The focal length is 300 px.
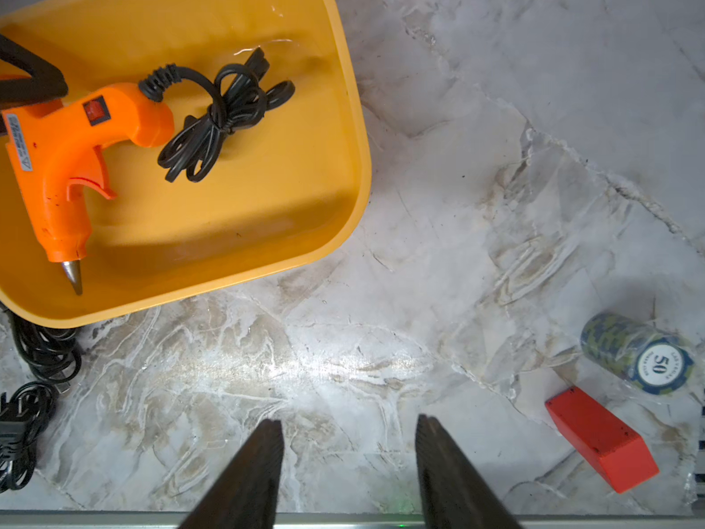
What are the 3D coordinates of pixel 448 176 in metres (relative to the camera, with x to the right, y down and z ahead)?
(0.072, -0.061, 0.225)

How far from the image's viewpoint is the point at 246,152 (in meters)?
0.224

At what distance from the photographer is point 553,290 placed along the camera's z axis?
0.763ft

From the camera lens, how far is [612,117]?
0.708ft

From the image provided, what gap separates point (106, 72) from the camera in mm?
201

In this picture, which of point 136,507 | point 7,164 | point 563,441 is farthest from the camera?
point 136,507

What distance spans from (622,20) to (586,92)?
0.048 m

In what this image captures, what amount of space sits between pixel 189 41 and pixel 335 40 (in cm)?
11.5

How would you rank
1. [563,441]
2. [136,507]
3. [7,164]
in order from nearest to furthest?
[7,164] → [563,441] → [136,507]

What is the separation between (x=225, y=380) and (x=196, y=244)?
10.8 cm

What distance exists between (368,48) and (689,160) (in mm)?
245

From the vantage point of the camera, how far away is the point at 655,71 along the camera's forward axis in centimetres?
21.1

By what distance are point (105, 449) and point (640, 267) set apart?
18.30 inches

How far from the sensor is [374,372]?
9.68 inches

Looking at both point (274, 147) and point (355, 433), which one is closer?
point (274, 147)

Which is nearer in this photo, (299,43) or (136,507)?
(299,43)

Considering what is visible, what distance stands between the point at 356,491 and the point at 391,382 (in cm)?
9.9

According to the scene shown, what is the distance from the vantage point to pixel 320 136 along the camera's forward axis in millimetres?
221

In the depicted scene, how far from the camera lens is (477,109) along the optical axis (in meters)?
0.218

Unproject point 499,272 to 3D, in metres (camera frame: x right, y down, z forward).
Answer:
(0.114, 0.005, 0.232)

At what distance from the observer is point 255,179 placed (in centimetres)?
22.7

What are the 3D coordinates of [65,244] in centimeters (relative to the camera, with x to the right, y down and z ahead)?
(-18.5, -1.2, 19.1)

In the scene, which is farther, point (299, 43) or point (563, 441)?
point (563, 441)
